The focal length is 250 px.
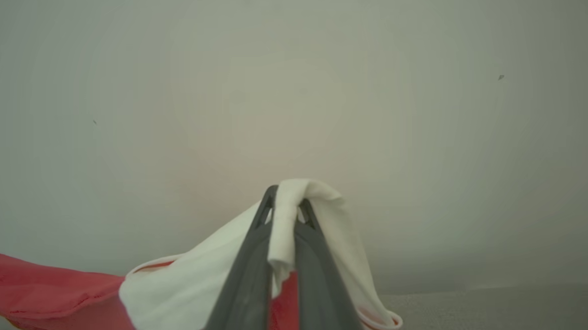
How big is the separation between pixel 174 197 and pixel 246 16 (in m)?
0.314

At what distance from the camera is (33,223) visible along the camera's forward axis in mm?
542

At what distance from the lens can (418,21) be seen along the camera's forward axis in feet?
0.952

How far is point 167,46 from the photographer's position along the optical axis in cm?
34.6

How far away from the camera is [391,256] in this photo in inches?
16.16

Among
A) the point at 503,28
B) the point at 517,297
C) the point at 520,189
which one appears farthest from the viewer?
the point at 520,189

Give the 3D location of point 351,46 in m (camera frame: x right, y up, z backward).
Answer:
(0.071, 0.145, -0.311)

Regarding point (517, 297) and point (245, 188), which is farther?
point (245, 188)

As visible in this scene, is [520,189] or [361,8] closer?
[361,8]

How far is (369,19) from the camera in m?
0.298

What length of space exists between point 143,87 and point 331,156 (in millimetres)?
299

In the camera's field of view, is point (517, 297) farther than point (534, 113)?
No

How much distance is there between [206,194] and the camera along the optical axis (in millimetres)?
424

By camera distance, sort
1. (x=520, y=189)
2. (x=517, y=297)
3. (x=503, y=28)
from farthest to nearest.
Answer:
(x=520, y=189), (x=503, y=28), (x=517, y=297)

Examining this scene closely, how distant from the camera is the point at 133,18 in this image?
1.113ft

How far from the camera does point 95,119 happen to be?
16.00 inches

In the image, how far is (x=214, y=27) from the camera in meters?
0.328

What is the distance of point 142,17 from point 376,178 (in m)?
0.396

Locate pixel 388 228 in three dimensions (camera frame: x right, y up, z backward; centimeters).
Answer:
(15.6, -10.4, -39.1)

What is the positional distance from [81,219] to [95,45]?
0.367 m

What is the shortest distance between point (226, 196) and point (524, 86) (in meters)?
0.443

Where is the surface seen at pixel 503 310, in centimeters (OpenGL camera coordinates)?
(22.2, -15.3, -23.5)

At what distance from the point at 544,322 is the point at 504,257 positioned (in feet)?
0.624
